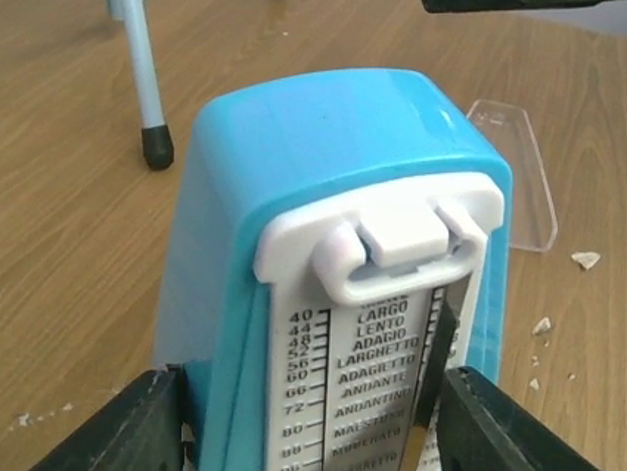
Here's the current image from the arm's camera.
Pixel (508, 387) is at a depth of 27.6 centimetres.
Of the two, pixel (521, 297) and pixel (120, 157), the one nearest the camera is pixel (521, 297).
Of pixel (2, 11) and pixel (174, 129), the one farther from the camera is pixel (2, 11).
